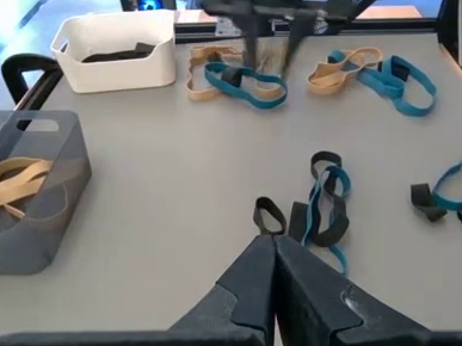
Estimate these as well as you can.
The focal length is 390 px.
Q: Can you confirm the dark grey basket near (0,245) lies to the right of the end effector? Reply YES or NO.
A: NO
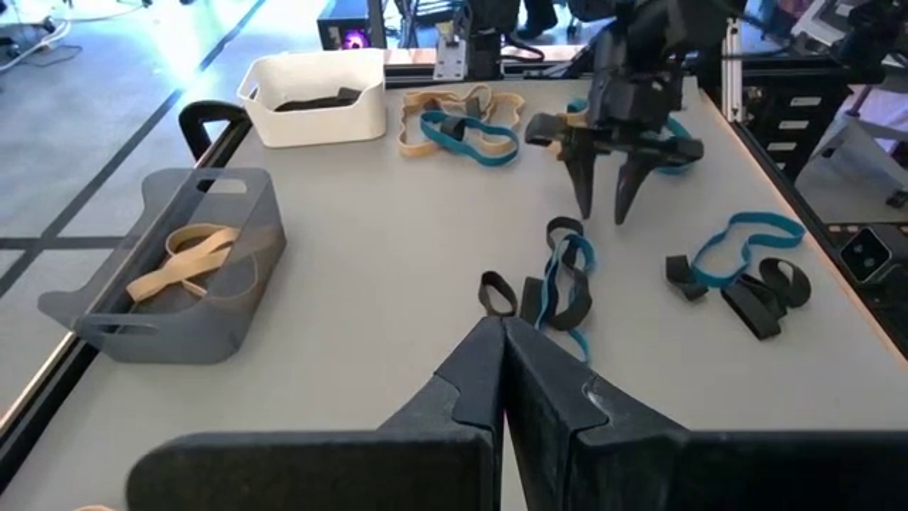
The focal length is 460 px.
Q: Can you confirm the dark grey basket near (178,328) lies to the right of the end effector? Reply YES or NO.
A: NO
